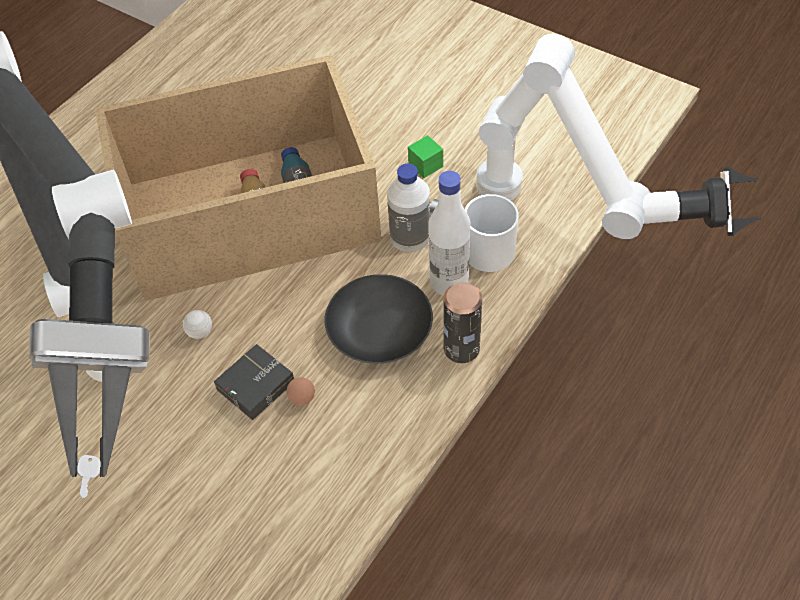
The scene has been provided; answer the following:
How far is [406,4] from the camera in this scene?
1939 mm

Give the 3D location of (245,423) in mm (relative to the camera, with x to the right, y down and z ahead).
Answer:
(-218, 174, 1414)

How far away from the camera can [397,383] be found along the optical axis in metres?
1.443

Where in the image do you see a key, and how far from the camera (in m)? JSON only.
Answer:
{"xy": [87, 471], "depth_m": 0.989}

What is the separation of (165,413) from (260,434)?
0.472ft

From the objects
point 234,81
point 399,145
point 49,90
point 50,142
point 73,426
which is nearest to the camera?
point 73,426

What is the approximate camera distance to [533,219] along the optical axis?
1.612 metres

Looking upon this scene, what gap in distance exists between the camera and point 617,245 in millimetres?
2620

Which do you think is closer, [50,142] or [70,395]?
[70,395]

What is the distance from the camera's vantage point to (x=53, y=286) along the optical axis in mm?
1305

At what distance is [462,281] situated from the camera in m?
1.510

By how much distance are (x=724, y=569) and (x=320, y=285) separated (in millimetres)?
1142

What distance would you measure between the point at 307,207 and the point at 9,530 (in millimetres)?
605

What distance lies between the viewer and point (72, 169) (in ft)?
3.531

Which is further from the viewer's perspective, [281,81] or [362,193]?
[281,81]

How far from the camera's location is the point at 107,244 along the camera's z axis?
1.059 metres

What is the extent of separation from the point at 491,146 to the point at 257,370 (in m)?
0.494

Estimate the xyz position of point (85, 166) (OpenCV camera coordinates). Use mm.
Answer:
(-342, -145, 1089)
